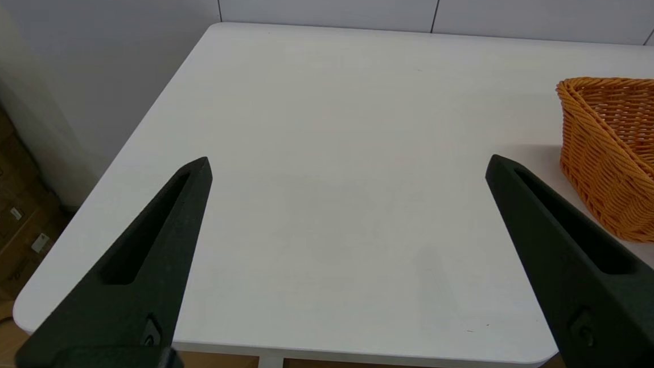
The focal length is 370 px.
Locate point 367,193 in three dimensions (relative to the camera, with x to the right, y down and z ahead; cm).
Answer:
(4.2, 1.0, 38.5)

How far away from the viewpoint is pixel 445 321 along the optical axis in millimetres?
287

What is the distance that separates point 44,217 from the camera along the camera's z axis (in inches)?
45.04

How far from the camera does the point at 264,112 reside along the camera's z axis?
48.5 cm

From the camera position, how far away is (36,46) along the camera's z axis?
30.88 inches

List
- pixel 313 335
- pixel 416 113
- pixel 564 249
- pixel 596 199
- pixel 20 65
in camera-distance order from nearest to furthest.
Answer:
pixel 564 249
pixel 313 335
pixel 596 199
pixel 416 113
pixel 20 65

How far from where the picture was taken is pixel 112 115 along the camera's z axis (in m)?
0.902

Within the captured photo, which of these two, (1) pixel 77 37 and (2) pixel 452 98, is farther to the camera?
(1) pixel 77 37

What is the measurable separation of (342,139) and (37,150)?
1007mm

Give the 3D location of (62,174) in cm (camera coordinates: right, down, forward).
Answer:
(-77.8, -2.9, 107.4)

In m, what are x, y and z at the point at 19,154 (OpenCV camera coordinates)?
(-0.868, -0.084, 1.028)

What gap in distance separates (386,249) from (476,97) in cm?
32.4

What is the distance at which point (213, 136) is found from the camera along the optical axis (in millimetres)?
443

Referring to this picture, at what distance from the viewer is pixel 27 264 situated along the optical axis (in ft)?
3.625

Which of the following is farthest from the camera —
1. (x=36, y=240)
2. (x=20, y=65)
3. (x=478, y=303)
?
(x=36, y=240)

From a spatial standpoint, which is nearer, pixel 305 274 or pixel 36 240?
pixel 305 274

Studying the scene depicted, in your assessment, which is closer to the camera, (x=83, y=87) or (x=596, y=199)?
(x=596, y=199)

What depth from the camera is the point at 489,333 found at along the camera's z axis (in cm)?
28.2

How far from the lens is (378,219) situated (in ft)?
1.180

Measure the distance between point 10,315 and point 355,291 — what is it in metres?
1.246

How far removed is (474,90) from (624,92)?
18.9cm

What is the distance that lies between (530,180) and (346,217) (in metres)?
0.260

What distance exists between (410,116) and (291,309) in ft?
1.029
